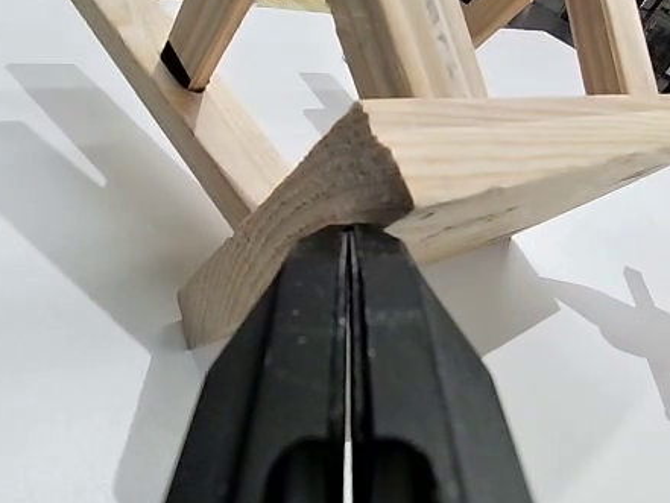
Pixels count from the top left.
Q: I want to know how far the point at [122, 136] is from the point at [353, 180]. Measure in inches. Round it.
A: 9 inches or so.
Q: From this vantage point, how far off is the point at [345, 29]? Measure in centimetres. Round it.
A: 13 centimetres.
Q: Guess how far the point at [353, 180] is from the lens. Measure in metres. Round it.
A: The camera is 0.09 metres from the point at [353, 180].
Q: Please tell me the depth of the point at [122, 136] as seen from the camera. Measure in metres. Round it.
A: It's roughly 0.27 metres from the lens.
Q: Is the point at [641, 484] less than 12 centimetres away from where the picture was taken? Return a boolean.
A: False
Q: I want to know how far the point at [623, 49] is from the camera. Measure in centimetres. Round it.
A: The depth is 19 centimetres.
